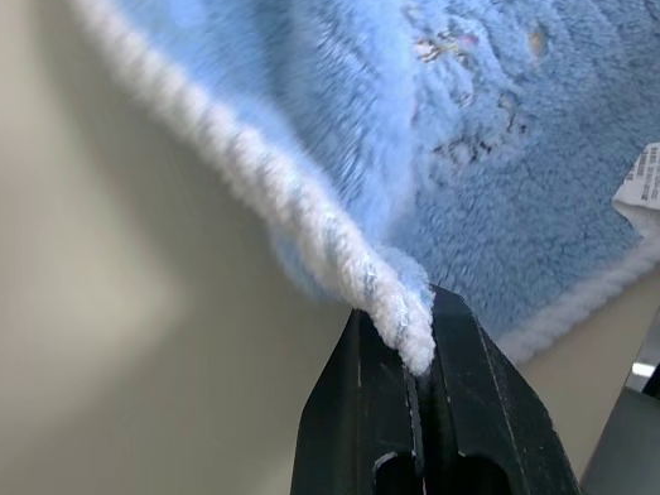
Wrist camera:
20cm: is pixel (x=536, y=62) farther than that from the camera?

No.

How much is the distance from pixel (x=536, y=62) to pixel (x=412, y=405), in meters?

0.091m.

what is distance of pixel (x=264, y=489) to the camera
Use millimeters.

96mm.

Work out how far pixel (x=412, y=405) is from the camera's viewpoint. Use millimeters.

64mm.

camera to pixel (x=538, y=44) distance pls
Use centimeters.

11.6cm.

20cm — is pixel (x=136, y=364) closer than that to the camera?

Yes.

